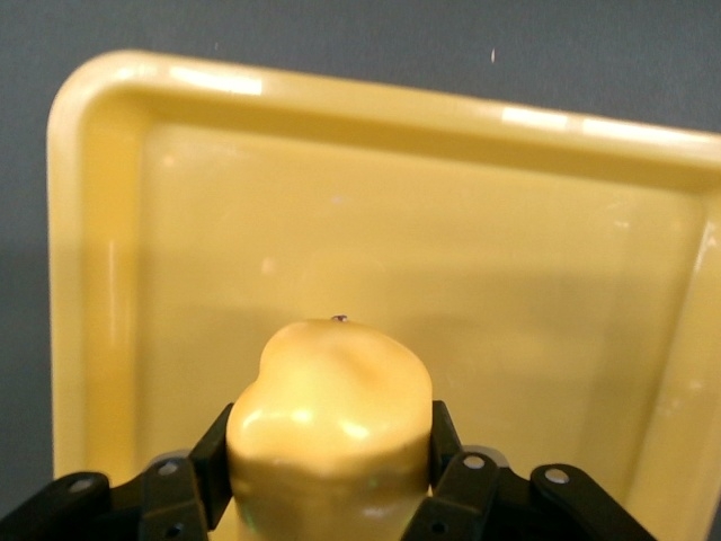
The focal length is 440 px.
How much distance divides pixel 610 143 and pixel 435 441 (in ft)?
0.50

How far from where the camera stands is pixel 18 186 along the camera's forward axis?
0.703 feet

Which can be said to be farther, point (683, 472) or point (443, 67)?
point (683, 472)

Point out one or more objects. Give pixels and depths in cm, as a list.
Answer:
- lumpy pale yellow potato [330, 423]: 11.8 cm

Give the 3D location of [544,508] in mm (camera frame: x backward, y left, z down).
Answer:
(-100, -42, 54)

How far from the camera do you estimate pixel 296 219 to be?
21.8 centimetres

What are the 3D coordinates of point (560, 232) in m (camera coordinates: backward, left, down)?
(-0.224, -0.101, -0.022)

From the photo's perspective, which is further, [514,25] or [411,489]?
[514,25]

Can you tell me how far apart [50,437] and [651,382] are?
1.110 ft

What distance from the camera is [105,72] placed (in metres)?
0.18

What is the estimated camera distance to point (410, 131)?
0.636 ft

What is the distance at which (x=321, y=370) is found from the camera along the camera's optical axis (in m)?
0.13

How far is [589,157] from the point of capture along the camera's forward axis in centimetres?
20.2

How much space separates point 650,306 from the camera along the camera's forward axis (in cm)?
23.3

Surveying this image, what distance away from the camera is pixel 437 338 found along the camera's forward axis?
23.4cm

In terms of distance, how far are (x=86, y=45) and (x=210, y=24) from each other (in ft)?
0.19

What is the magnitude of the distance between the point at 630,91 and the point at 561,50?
1.59 inches

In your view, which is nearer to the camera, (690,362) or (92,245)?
(92,245)
